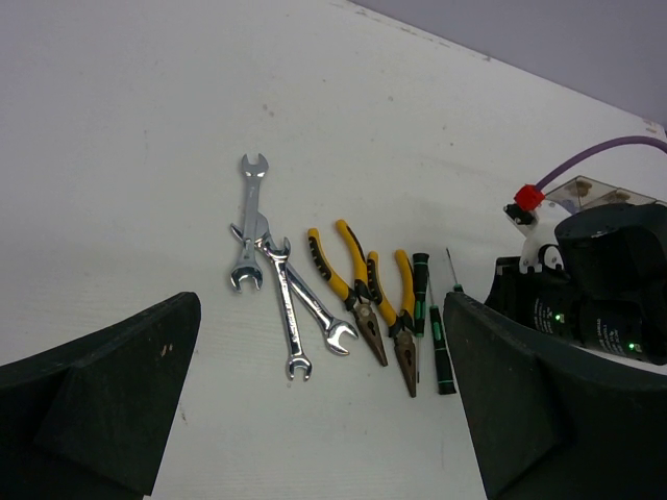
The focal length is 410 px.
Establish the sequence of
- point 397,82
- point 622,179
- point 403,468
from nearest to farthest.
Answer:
point 403,468, point 397,82, point 622,179

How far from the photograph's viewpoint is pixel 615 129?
74.2cm

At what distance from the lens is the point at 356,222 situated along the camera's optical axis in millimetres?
471

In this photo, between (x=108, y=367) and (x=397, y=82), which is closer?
(x=108, y=367)

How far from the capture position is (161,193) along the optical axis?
39.9 centimetres

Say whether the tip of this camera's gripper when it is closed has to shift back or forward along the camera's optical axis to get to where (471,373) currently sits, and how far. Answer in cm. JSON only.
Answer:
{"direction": "back", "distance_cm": 2.9}

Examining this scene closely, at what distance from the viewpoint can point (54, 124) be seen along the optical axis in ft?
1.26

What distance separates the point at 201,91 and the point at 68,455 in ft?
1.46

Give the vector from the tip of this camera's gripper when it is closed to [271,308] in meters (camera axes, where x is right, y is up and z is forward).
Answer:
(-0.058, -0.036, 0.253)

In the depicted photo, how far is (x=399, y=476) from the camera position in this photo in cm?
39.7

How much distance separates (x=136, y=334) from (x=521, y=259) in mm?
353

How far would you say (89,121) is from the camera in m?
0.40

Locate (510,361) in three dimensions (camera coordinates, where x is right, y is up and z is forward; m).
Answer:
(0.040, -0.024, 0.093)

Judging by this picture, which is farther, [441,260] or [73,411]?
[441,260]

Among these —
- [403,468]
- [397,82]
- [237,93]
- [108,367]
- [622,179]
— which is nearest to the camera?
[108,367]

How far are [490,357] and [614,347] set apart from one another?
253 millimetres

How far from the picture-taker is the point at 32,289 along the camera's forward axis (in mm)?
335

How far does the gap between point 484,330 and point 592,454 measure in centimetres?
4.6

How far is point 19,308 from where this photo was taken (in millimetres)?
327

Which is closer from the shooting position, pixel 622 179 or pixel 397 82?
pixel 397 82

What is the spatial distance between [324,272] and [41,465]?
1.168 feet

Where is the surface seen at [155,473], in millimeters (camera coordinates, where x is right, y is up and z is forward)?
(-52, -63, 116)

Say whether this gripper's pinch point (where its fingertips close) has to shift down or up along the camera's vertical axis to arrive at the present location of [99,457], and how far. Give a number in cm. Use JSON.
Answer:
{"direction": "down", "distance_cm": 2.8}

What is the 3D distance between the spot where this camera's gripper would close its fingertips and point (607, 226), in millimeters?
233

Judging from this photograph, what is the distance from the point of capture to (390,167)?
0.52 m

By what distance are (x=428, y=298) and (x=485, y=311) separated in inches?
14.28

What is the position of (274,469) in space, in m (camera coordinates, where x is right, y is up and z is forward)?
(-0.055, -0.189, 0.359)
